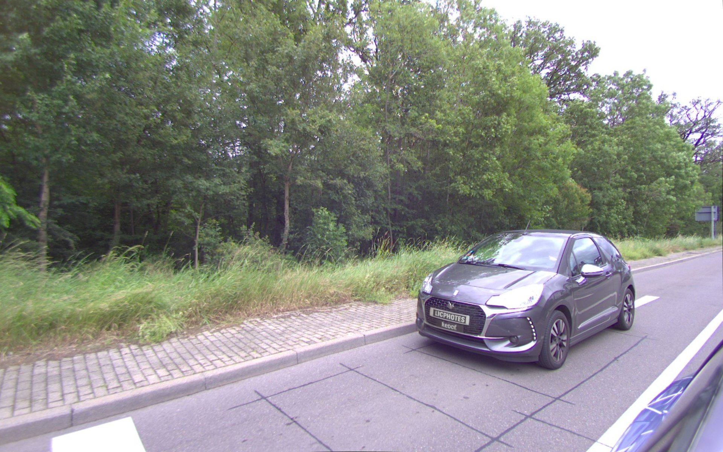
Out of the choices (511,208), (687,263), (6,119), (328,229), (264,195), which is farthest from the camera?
(511,208)

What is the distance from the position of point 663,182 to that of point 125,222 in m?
34.9

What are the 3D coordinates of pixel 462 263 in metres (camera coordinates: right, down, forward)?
(1.43, 0.54, 5.02)

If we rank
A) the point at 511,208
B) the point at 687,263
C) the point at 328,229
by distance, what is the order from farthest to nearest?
1. the point at 511,208
2. the point at 687,263
3. the point at 328,229

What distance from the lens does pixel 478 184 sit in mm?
16815

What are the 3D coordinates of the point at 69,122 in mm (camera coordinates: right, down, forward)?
(-5668, -1879, 7376)

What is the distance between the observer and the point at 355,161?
12750 mm

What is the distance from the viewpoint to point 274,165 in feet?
36.2

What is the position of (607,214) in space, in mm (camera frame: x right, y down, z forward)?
(18271, -508, 27252)

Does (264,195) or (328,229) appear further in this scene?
(264,195)

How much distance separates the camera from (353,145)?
1165 cm

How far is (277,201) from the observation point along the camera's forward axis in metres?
15.2

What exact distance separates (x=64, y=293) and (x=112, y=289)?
736 mm

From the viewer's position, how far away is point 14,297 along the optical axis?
4.26 meters

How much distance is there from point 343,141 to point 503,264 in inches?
321

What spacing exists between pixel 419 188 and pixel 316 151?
6.02m

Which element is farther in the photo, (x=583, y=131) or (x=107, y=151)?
(x=583, y=131)

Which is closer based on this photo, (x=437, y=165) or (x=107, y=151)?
(x=107, y=151)

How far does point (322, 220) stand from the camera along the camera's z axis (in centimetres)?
1187

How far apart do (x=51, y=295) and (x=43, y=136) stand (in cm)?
418

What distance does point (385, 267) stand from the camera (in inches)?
301

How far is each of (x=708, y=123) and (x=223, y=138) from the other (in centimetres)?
6524

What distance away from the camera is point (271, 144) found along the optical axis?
10021 mm
